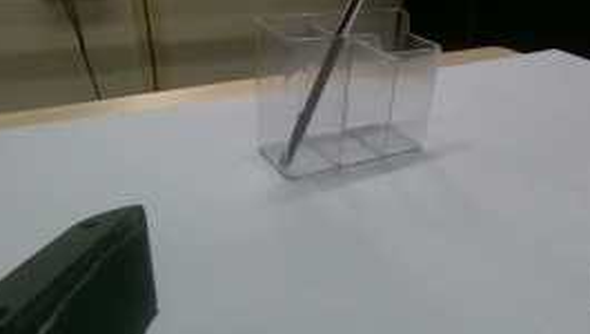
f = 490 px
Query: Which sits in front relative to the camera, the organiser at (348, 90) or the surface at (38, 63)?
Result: The organiser at (348, 90).
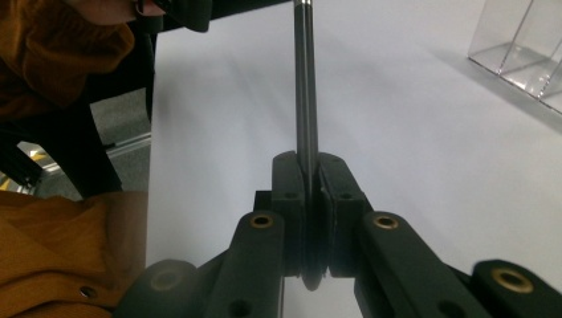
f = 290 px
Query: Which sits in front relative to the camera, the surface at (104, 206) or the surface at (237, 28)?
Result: The surface at (104, 206).
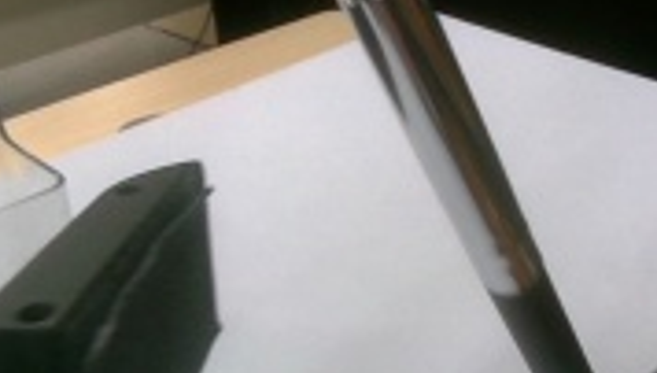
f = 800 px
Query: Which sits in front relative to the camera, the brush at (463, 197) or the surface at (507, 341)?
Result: The brush at (463, 197).
